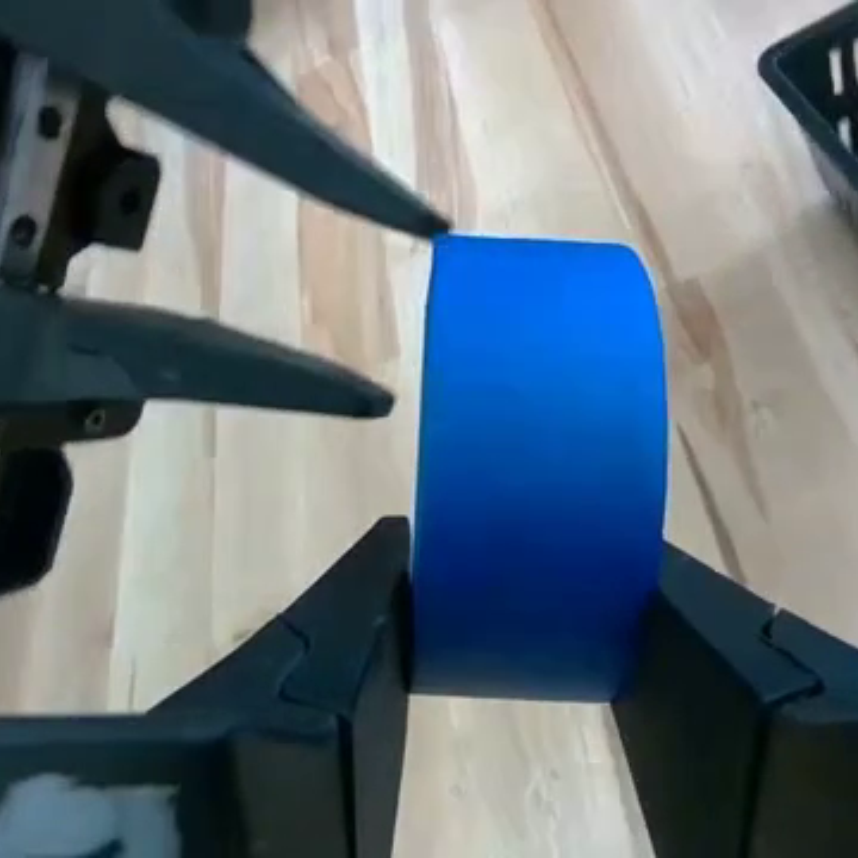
Input: What width must the gripper clear to close on the blue roll located at (x=539, y=456)? (Unit: mm)
Output: 25
Input: Okay, and how long is the blue roll located at (x=539, y=456)? (Unit: mm)
Output: 52
Input: How far away does the blue roll located at (x=539, y=456) sit from the point where this was shot? (Unit: mm)
Output: 77
